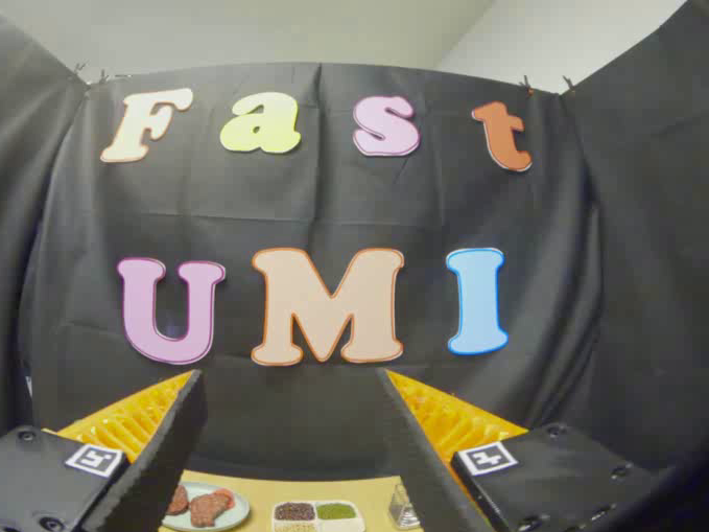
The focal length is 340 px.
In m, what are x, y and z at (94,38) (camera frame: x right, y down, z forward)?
(-2.127, -2.219, 1.598)

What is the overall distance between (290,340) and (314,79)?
0.917m

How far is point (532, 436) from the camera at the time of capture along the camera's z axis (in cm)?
8.1

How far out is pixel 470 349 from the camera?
81.4 cm

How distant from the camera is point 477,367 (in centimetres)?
81.0

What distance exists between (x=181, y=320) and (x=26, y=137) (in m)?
0.870

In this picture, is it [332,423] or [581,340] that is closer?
[332,423]

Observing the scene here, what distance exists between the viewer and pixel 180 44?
2.067m

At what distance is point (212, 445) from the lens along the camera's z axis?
0.689m

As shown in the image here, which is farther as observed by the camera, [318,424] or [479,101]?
[479,101]

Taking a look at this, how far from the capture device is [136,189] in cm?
78.3

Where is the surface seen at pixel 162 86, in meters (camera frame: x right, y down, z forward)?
(-0.662, -0.731, 0.912)

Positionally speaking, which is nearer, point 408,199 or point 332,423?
point 332,423

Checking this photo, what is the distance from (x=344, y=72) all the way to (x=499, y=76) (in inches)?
67.52

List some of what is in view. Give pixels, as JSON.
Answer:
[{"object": "small round plate", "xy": [237, 513]}, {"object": "little white divided dish", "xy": [318, 523]}, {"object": "small clear glass jar", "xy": [402, 508]}]

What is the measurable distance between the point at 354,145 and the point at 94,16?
2.801m

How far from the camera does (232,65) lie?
968mm

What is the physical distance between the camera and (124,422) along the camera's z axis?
0.084 metres
